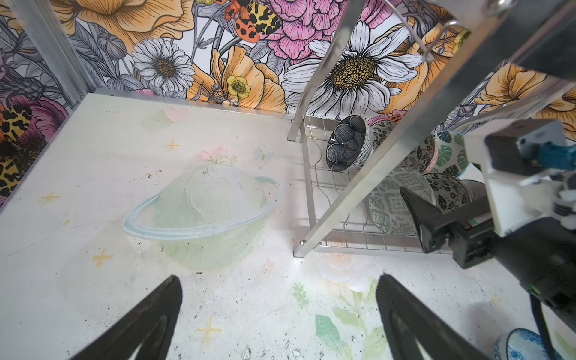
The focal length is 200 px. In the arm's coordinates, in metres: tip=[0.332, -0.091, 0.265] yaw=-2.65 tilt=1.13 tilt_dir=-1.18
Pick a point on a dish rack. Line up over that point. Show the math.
Dish rack: pixel (460, 74)
Where the gripper would land: (242, 323)
Error right in the image: about 0.086 m
Error up in the image: about 0.087 m
Image right, in the arm's axes = (cos(yaw), sin(yaw)) = (cos(-2.65), sin(-2.65)) = (-0.882, -0.472)
Image up, in the arm's axes = (-sin(yaw), cos(yaw)) = (0.472, -0.882)
Move = error right * image right + error up * image up = 0.086 * (-0.882, -0.472) + 0.087 * (0.472, -0.882) = (-0.035, -0.117) m
Goal = tip + move = (0.332, -0.091) + (-0.035, -0.117) = (0.297, -0.208) m
Length of the move = sqrt((-0.035)^2 + (-0.117)^2) = 0.122 m
Lined up already (within 0.02 m)? 0.122 >= 0.02, so no
